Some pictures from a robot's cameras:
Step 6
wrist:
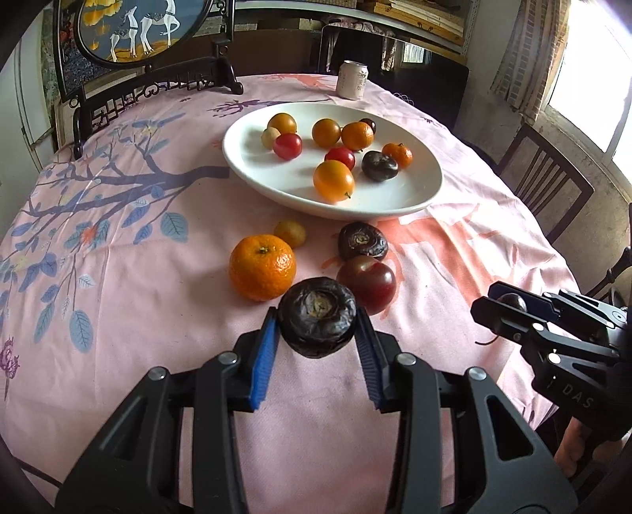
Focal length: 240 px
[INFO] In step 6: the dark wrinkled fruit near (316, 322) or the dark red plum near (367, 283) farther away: The dark red plum.
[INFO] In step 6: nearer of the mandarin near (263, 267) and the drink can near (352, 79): The mandarin.
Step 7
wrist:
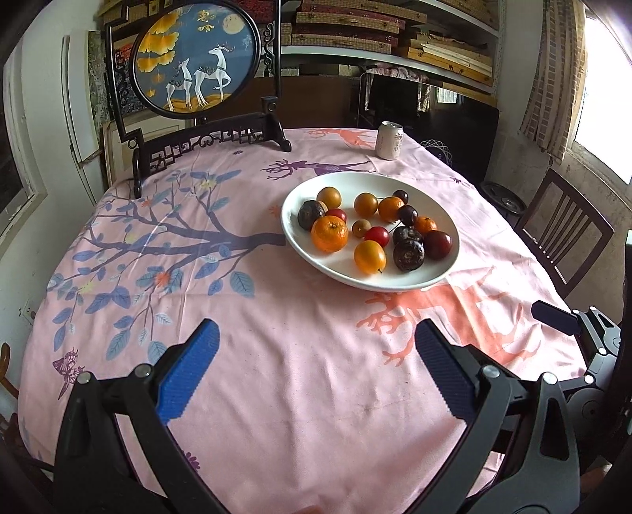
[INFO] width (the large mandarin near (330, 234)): 0.047 metres.
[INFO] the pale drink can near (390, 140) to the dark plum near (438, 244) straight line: 0.351 metres.
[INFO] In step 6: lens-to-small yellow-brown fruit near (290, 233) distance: 0.182 metres.
